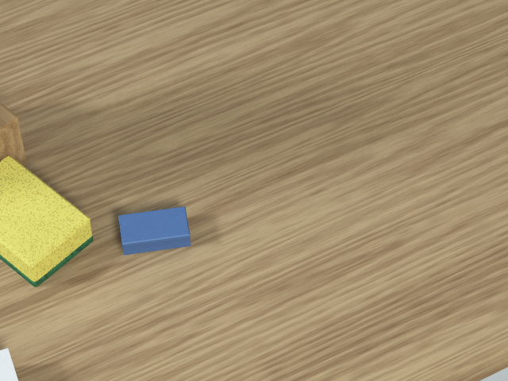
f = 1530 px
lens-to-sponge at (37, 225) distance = 1135 millimeters.
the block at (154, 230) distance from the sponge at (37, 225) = 87 millimeters.
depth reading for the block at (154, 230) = 1148 millimeters.
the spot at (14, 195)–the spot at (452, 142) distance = 347 millimeters.
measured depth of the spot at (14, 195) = 1152 millimeters.
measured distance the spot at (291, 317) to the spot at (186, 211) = 118 millimeters.
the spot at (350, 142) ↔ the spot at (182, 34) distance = 182 millimeters.
